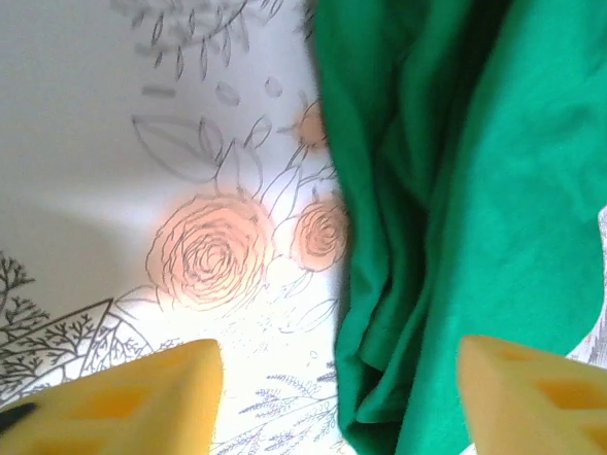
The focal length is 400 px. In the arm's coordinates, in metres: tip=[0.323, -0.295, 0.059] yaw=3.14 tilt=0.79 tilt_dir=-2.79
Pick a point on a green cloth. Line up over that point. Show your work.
Green cloth: at (491, 92)
Going straight down, the gripper lands at: (240, 298)
Error right in the image ≈ 0.057 m
Error up in the image ≈ 0.061 m
Image right, in the arm's axes = (cos(yaw), sin(yaw)) = (cos(3.14), sin(3.14)) = (-1.000, 0.002)
Image up, in the arm's axes = (-sin(yaw), cos(yaw)) = (-0.002, -1.000)
Move = error right × image right + error up × image up = 0.057 × (-1.000, 0.002) + 0.061 × (-0.002, -1.000) = (-0.057, -0.061) m
Target = tip + move = (0.323, -0.295) + (-0.057, -0.061) = (0.266, -0.356) m
Length of the move = √((-0.057)² + (-0.061)²) = 0.083 m
Already lined up (within 0.02 m)? 0.083 ≥ 0.02, so no
